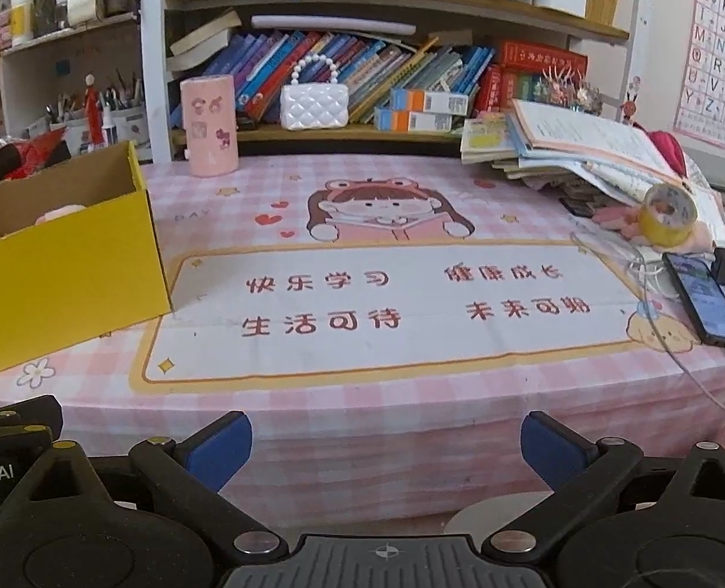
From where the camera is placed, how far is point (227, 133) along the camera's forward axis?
0.64 meters

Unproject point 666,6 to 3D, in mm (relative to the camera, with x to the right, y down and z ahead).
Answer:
(876, -872, 839)

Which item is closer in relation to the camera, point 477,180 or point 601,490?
point 601,490

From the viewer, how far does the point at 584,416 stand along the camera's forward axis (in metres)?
0.32

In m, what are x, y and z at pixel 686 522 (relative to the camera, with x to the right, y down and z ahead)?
(0.051, 0.036, 0.048)

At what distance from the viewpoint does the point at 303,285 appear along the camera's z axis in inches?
16.11

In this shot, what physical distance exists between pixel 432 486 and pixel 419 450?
0.181ft

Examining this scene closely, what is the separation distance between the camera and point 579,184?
0.65 m

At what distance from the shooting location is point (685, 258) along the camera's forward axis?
1.492 ft

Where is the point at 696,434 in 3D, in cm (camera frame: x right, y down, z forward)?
(38.2, 15.9, 37.5)

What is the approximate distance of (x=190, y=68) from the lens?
2.253ft

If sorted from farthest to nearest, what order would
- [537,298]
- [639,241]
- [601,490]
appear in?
1. [639,241]
2. [537,298]
3. [601,490]

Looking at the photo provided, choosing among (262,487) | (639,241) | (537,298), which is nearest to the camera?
(262,487)

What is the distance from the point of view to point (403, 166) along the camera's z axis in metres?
0.72

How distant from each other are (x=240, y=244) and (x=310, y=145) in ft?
1.27

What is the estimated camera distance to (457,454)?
1.067ft

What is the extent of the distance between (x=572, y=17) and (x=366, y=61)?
420 mm

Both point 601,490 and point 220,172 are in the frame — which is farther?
point 220,172

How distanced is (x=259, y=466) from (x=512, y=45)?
89.4 centimetres

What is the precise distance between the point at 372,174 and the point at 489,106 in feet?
1.14

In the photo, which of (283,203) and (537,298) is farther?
(283,203)

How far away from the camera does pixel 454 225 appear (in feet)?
1.75

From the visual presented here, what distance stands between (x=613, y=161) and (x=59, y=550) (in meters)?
0.71
